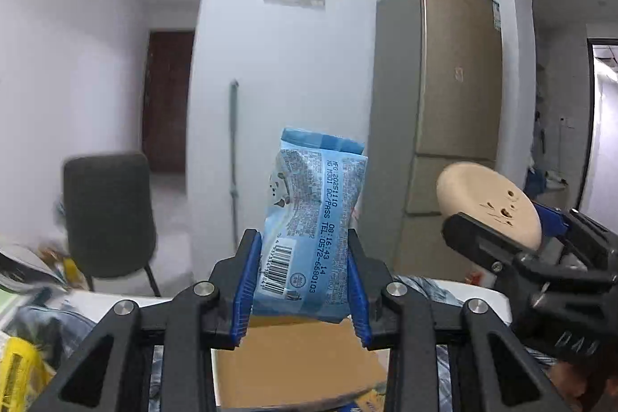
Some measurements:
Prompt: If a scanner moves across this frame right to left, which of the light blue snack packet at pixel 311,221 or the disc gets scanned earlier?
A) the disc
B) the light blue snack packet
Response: A

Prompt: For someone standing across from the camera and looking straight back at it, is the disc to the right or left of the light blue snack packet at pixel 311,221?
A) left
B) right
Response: A

